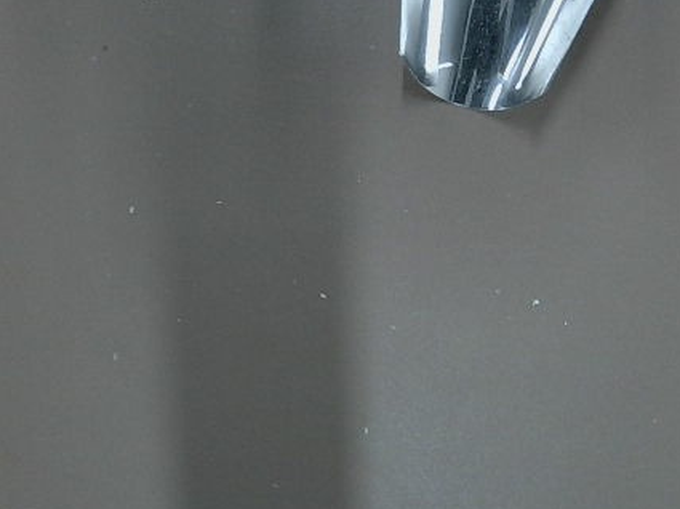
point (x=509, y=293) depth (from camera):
0.347 m
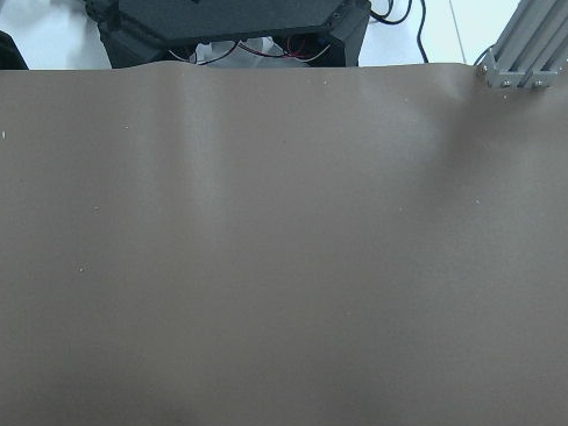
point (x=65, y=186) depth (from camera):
0.480 m
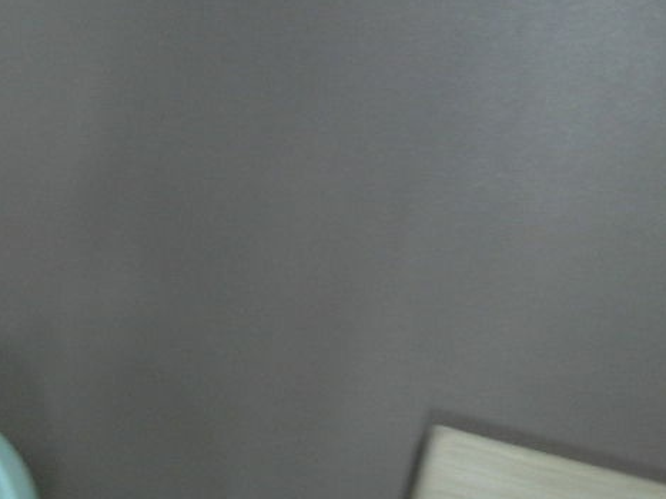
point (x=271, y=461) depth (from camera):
0.301 m
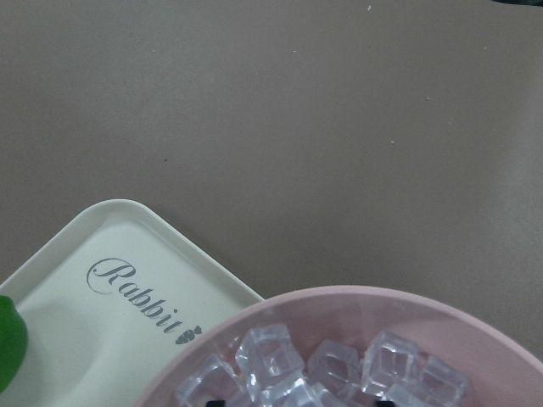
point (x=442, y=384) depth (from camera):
0.183 m
